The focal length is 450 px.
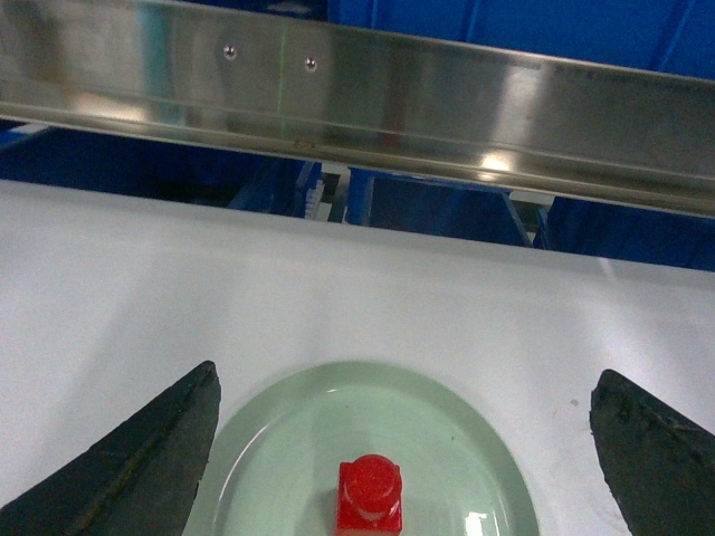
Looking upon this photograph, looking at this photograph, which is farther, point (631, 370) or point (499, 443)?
point (631, 370)

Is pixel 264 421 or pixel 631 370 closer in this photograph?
pixel 264 421

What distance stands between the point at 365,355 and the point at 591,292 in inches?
9.31

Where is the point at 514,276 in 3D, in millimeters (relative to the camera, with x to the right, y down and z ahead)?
(144, 0, 430)

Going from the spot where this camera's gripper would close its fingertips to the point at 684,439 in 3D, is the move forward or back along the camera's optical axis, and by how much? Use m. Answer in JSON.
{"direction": "back", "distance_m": 0.026}

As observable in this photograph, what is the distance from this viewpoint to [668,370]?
361 millimetres

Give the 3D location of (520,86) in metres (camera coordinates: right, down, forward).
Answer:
(0.110, -0.135, 0.316)

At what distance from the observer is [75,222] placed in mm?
422

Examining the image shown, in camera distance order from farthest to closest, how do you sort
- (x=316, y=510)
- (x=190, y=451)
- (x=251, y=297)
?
(x=251, y=297) > (x=316, y=510) > (x=190, y=451)

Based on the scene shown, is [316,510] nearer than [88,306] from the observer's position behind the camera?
Yes

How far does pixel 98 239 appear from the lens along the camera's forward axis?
407mm

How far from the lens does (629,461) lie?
8.5 centimetres

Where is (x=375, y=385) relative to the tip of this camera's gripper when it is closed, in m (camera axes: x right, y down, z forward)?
(-0.002, 0.052, 0.204)

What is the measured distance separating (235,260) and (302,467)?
8.17 inches

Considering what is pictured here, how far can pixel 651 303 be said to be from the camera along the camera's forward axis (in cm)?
42.2

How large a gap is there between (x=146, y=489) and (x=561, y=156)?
36.0 centimetres

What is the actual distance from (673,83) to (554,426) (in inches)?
9.99

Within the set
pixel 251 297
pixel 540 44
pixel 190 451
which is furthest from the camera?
pixel 251 297

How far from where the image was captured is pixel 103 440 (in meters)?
0.073

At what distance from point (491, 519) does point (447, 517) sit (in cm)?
2.5

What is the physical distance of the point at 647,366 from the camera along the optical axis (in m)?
0.361

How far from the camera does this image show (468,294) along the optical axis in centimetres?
40.3

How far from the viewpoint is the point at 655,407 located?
0.276ft

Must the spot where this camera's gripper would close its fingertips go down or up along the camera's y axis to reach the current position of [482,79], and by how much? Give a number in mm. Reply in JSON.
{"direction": "up", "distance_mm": 162}

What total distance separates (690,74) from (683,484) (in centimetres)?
35.7

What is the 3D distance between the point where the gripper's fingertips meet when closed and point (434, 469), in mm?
196

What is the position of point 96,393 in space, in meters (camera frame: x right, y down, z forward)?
(-0.176, 0.077, 0.291)
